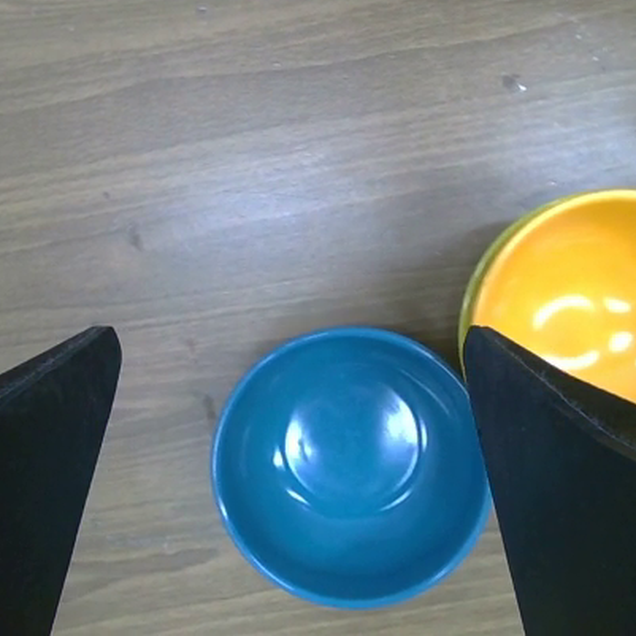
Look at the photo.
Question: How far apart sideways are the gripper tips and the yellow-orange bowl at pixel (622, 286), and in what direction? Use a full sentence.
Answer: I need to move sideways to line up with the yellow-orange bowl at pixel (622, 286), and the move is 0.134 m to the right.

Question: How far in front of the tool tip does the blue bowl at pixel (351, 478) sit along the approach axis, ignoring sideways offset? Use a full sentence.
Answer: Moving straight along its axis, the tool tip reaches the level of the blue bowl at pixel (351, 478) after 0.028 m.

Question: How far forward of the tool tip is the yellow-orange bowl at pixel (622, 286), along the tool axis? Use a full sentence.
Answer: The fingertips would draw even with the yellow-orange bowl at pixel (622, 286) after a forward move of 0.076 m.

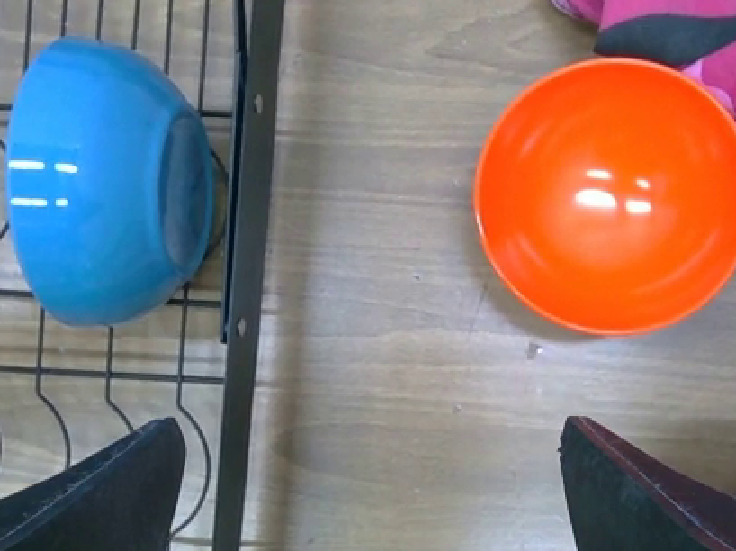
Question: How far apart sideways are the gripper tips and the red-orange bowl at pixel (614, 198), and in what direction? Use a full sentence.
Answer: I need to move sideways to line up with the red-orange bowl, and the move is 0.103 m to the right.

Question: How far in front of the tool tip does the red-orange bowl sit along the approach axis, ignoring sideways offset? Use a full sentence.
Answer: Moving straight along its axis, the tool tip reaches the level of the red-orange bowl after 0.166 m.

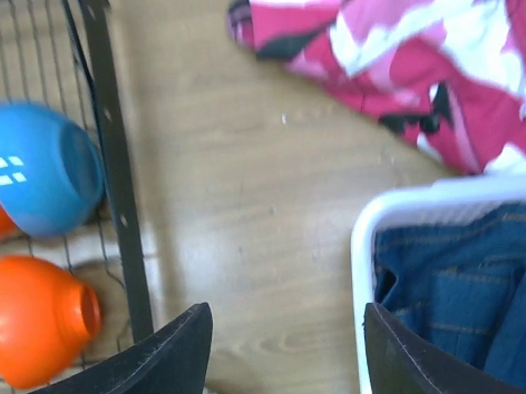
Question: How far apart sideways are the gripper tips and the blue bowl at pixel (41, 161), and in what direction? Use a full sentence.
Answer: I need to move sideways to line up with the blue bowl, and the move is 0.192 m to the left.

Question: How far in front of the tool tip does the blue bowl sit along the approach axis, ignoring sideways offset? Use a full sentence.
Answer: Moving straight along its axis, the tool tip reaches the level of the blue bowl after 0.188 m.

